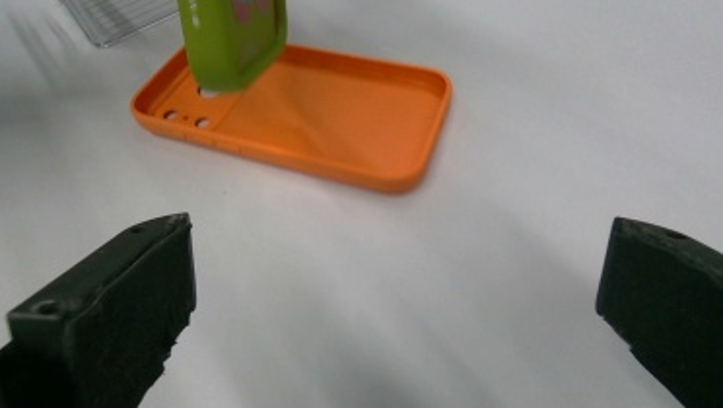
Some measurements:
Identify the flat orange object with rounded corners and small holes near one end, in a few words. A phone case
Order the orange case at (321, 117) and the spot at (329, 28) by distance to the camera: which is closest? The orange case at (321, 117).
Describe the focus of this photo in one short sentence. The photo is somewhat soft and blurry.
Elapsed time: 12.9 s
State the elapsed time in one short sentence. The elapsed time is 12.9 s.
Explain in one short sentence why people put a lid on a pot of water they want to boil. A lid traps heat so the water boils sooner.
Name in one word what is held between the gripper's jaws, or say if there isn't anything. Nothing
